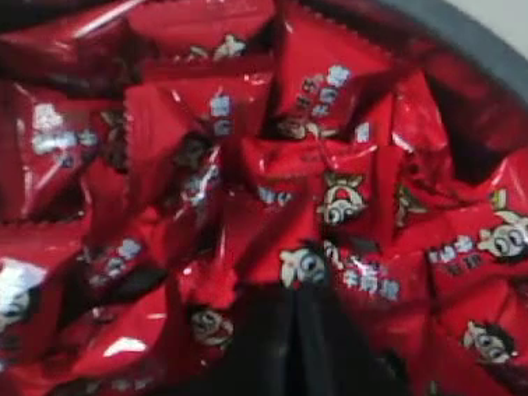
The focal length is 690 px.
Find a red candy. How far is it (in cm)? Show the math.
Pixel: (213, 25)
Edges: (142, 36), (270, 19)
Apparent span = sqrt((270 - 142)^2 + (36 - 19)^2) = 129 px
Physical span ≈ 2.7 cm
Distance = focal length * physical span / apparent span = 690 * 2.7 / 129 = 14.4 cm
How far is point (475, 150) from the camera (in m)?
0.165
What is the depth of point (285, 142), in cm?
16.1
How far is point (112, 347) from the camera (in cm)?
14.4
